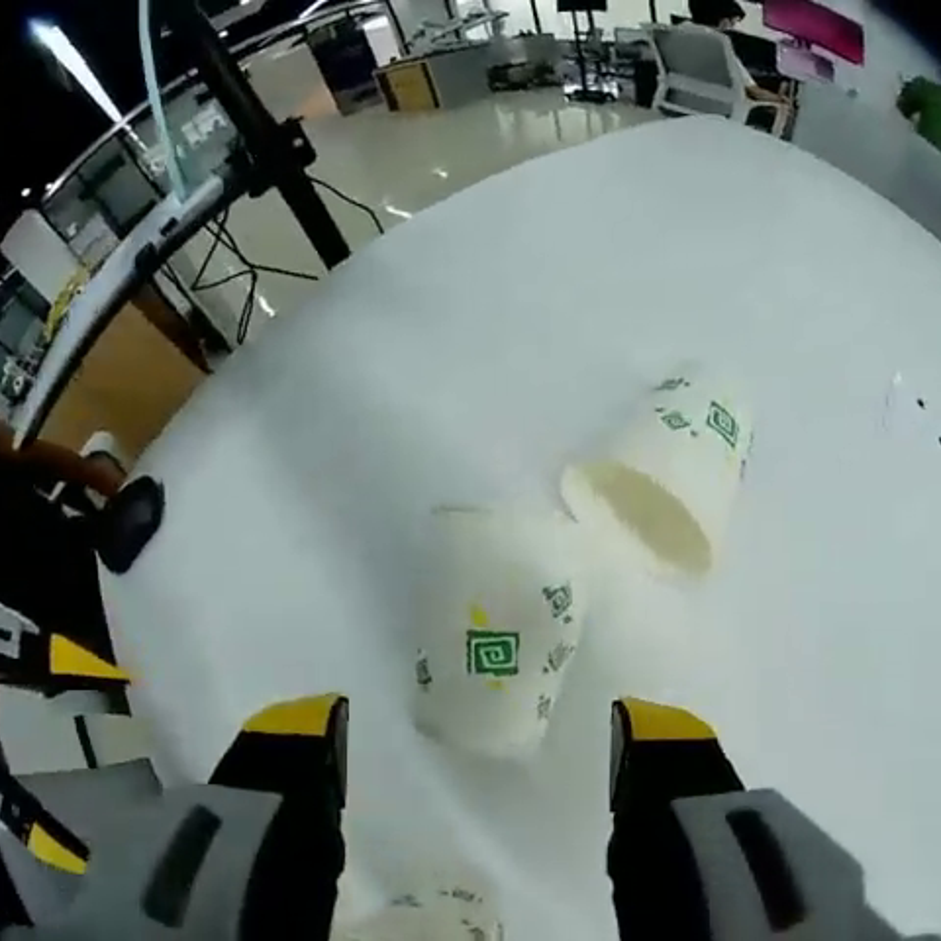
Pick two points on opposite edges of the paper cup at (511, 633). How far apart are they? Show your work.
True span ≈ 5.6 cm
Edge pixels: (419, 626), (577, 639)
Span in the image = √((577 − 419)² + (639 − 626)²) = 159 px
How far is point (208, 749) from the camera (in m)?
0.19
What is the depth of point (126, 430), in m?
1.21
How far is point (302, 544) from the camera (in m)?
0.23
